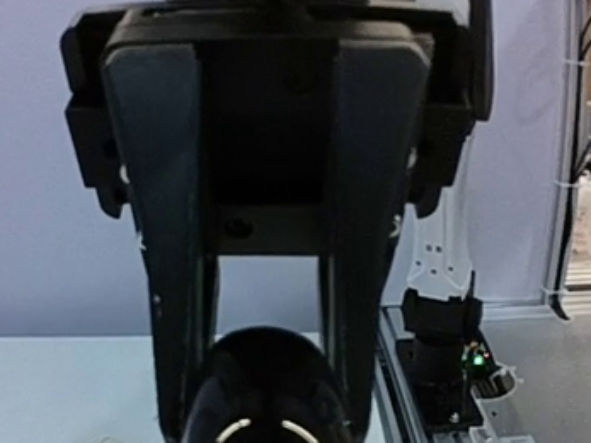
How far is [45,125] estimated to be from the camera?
786 millimetres

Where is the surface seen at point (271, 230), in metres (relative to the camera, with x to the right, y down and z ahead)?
(-0.006, 0.003, 0.154)

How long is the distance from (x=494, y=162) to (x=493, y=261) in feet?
0.510

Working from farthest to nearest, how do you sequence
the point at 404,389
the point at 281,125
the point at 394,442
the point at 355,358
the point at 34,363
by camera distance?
the point at 34,363
the point at 404,389
the point at 394,442
the point at 281,125
the point at 355,358

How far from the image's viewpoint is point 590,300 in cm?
89.0

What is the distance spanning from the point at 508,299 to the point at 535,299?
49 mm

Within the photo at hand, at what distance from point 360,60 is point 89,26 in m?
0.066

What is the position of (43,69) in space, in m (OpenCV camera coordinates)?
(-0.356, -0.225, 0.761)

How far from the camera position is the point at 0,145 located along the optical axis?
791mm

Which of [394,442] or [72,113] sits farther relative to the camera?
[394,442]

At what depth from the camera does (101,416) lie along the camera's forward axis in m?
0.632

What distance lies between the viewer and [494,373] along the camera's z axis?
0.683 meters

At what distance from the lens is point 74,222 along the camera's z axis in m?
0.830

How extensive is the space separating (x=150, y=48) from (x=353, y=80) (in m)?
0.041

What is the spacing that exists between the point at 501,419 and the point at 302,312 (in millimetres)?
362

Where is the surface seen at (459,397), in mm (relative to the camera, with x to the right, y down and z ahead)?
(190, 199, 628)

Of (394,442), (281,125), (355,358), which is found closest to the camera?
(355,358)

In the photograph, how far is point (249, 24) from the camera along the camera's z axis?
12.2cm

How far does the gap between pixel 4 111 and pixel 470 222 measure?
0.717 m

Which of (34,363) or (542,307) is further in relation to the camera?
(542,307)

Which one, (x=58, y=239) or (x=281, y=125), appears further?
(x=58, y=239)

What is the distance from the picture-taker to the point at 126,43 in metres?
0.112

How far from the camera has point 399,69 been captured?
112 millimetres
